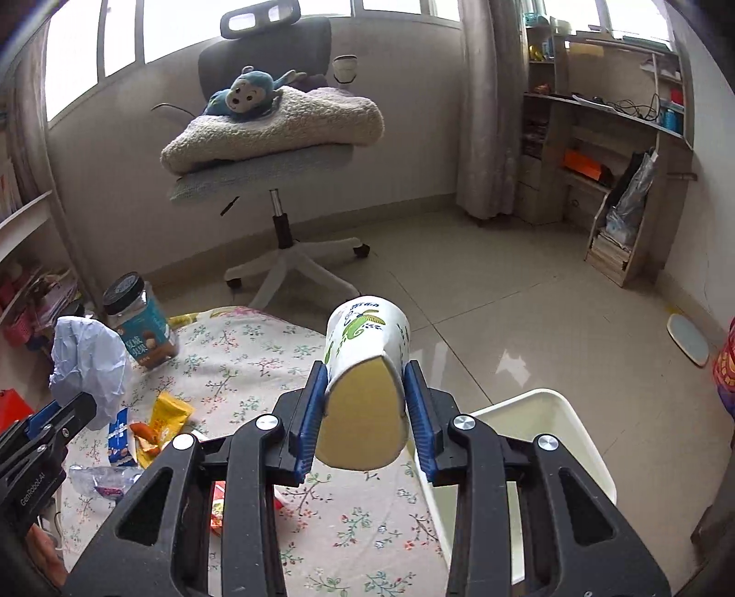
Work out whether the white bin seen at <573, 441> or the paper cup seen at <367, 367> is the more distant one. Looks like the white bin.
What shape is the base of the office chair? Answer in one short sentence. The chair's base is star-shaped, with legs spreading out from a central post.
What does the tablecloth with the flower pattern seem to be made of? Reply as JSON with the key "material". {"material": "fabric"}
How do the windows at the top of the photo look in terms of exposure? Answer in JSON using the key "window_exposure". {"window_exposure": "overexposed, almost pure white"}
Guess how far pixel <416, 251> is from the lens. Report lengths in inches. Roughly 45.1 inches.
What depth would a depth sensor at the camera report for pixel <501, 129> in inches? I'd say 39.6 inches.
